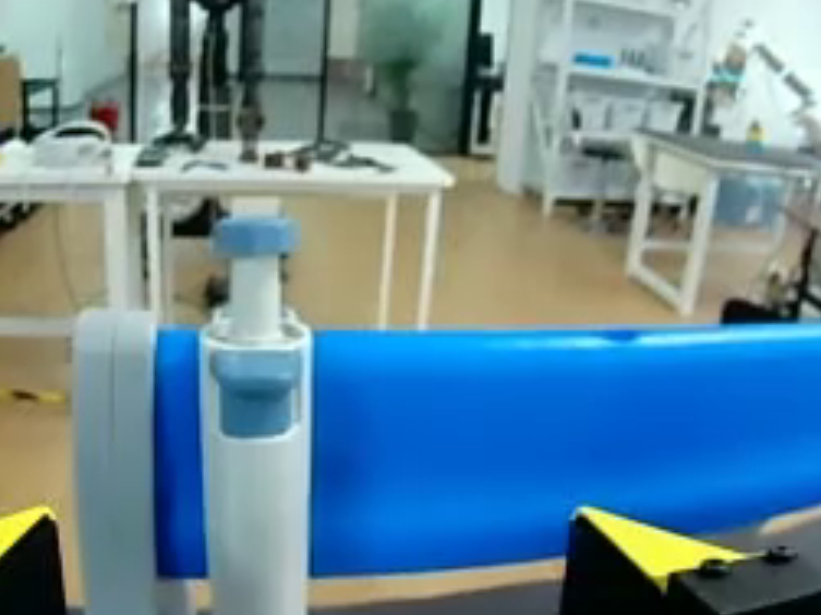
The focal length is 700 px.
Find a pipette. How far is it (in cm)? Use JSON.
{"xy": [253, 528], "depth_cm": 14.4}
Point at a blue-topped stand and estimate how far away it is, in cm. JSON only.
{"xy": [538, 430], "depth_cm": 18.2}
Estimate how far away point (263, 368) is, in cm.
14.0
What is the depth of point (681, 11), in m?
4.145
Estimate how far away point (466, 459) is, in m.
0.180
